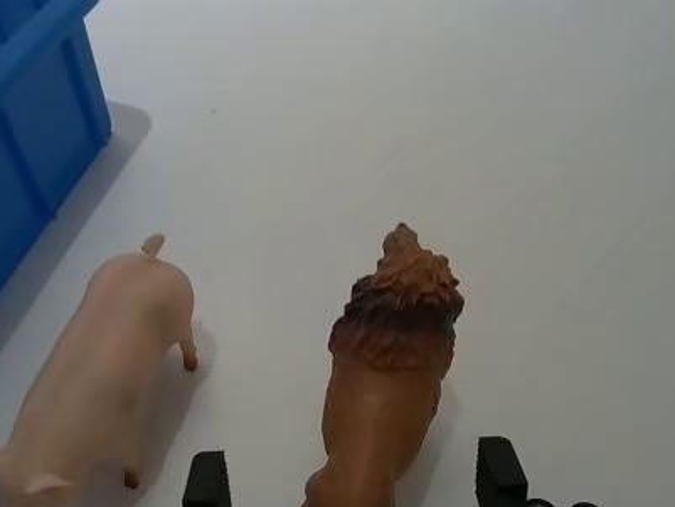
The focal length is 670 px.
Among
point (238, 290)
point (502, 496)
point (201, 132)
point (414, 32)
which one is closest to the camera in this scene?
point (502, 496)

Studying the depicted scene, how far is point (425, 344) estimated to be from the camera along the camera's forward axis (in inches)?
6.67

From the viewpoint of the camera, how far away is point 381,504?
0.524 ft

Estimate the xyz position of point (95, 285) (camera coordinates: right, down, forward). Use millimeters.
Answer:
(-71, 10, 193)

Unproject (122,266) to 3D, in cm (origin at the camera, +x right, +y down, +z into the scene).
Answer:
(-6.4, 0.4, 19.6)

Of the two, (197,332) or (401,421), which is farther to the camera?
(197,332)

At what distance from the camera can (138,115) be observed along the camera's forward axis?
320mm

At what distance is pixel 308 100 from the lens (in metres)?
0.331

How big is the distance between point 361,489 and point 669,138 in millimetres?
247

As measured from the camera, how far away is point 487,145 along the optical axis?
1.024 feet

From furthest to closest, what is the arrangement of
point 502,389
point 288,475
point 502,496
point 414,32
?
point 414,32, point 502,389, point 288,475, point 502,496

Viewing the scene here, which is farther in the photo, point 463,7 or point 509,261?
point 463,7

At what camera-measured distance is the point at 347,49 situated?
359 mm

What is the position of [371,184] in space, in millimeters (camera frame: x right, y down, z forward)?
(15, -30, 293)

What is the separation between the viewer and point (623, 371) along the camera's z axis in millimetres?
233

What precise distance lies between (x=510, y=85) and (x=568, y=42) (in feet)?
0.175

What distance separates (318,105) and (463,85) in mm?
75

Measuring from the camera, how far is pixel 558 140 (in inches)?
12.43

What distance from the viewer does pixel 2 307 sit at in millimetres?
244

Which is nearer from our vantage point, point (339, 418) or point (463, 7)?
point (339, 418)

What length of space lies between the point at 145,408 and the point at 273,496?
53mm

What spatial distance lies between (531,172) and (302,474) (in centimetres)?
17.4

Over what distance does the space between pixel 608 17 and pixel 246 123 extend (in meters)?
0.219
